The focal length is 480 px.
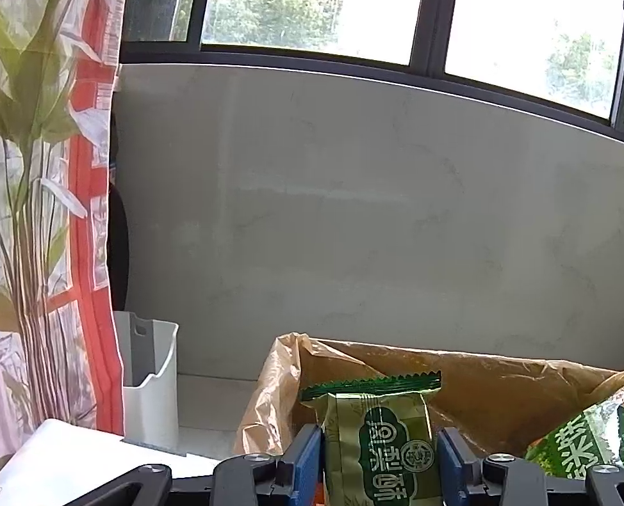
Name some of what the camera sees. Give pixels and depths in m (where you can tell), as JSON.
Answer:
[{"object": "white bin", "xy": [149, 377]}, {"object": "small green pastry packet", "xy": [377, 486], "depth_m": 0.117}, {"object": "bag", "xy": [623, 441]}]

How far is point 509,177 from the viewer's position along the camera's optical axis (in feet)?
4.626

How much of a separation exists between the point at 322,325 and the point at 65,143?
1.096 m

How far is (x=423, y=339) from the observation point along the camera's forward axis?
1562mm

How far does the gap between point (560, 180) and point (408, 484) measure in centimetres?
154.1

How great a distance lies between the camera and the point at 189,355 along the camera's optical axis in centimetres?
155.0

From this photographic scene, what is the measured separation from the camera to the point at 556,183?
1.413 metres

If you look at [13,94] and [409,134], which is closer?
[13,94]

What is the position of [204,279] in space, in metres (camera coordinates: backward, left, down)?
(-1.476, 0.336, 0.076)

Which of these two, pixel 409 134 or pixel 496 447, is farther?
pixel 409 134

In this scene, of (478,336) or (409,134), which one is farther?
(478,336)

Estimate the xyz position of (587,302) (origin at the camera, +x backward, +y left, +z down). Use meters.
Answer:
(-1.531, -0.992, 0.156)

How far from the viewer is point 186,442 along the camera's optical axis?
4.026ft

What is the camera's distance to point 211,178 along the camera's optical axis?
1.392m

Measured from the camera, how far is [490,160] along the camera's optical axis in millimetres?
1394

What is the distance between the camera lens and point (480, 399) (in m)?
0.313

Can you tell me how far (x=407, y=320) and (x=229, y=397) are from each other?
0.631 m

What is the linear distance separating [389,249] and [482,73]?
68.5 centimetres
